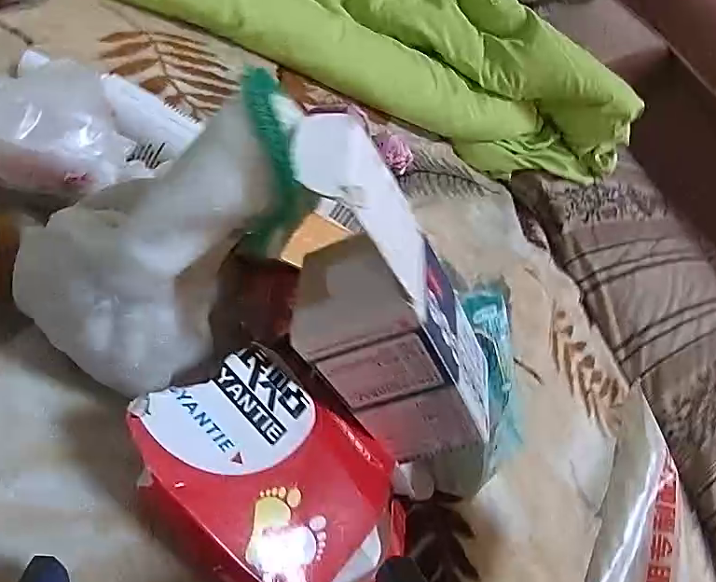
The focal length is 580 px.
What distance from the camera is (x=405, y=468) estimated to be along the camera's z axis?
0.199 meters

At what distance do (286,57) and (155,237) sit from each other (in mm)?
358

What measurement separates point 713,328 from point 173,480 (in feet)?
2.170

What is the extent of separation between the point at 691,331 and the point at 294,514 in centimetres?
58.7

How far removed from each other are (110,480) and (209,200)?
3.12 inches

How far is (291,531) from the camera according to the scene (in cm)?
13.8

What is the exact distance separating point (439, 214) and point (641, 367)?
0.922 ft

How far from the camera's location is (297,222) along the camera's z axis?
0.133 meters

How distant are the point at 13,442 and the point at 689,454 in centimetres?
57.6

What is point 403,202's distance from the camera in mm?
156

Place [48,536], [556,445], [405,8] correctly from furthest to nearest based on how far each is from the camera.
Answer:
1. [405,8]
2. [556,445]
3. [48,536]

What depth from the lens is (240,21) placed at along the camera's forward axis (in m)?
0.393

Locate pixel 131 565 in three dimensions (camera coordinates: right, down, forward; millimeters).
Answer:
(-55, 68, 123)

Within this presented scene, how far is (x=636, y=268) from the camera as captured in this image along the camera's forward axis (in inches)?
23.95

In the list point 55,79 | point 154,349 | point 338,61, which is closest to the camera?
point 154,349

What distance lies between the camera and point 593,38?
0.823 metres

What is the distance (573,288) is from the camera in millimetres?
575

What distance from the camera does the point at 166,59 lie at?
329 millimetres

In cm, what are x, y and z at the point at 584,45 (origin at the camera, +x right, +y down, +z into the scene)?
(38.0, -40.8, 82.5)

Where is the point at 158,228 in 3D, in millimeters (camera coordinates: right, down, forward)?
(-42, -15, 119)

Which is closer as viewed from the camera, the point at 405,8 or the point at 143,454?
the point at 143,454

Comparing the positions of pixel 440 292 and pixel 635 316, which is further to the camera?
pixel 635 316
